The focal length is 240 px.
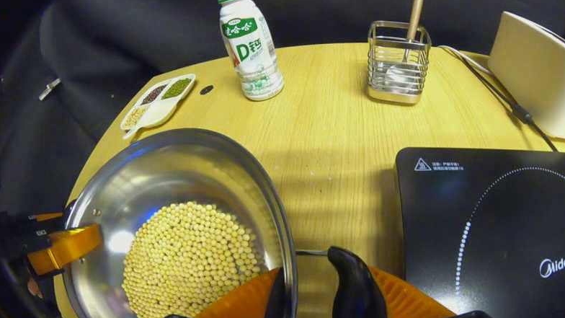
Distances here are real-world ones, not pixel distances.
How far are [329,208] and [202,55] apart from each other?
0.622 metres

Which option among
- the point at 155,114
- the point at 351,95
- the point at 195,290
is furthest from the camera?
the point at 155,114

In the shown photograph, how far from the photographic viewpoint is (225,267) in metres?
0.178

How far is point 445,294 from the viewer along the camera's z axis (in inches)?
3.69

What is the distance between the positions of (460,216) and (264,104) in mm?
309

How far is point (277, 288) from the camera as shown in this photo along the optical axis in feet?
0.332

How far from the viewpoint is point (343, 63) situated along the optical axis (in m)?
0.386

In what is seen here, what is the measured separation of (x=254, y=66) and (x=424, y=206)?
28.8cm

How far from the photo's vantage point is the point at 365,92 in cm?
31.5

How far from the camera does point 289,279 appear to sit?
0.106 metres

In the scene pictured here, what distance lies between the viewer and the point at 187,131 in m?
0.189

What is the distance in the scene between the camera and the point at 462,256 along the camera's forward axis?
0.105 m

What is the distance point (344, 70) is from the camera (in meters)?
0.369

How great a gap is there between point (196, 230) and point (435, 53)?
21.44 inches

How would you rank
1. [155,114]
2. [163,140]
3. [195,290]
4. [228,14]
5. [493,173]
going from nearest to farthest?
[493,173]
[195,290]
[163,140]
[228,14]
[155,114]

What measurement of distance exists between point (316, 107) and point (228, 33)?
0.561 feet

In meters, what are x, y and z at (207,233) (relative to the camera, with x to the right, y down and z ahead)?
(-0.074, 0.079, 0.203)

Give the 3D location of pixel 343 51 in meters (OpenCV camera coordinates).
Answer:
(0.116, -0.255, 0.422)

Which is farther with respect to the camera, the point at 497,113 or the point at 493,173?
the point at 497,113

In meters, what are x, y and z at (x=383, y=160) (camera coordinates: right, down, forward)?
(0.108, 0.001, 0.232)

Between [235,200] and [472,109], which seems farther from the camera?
[472,109]

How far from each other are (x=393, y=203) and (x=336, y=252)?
10.8 cm

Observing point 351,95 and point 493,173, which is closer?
point 493,173
